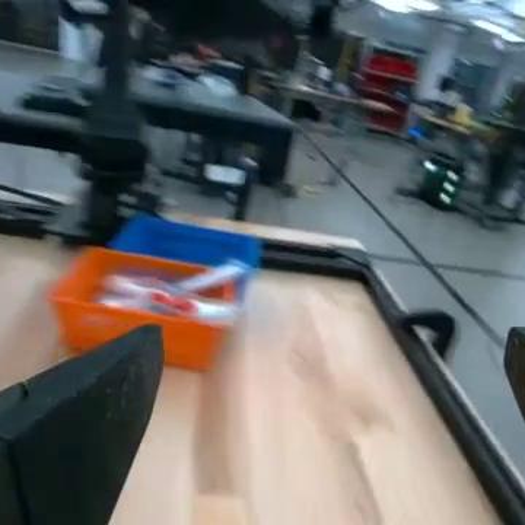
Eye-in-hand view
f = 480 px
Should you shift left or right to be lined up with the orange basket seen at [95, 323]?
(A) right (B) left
B
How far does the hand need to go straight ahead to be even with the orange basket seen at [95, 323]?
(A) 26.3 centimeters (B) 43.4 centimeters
A
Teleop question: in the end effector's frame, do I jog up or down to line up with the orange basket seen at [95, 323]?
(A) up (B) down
B
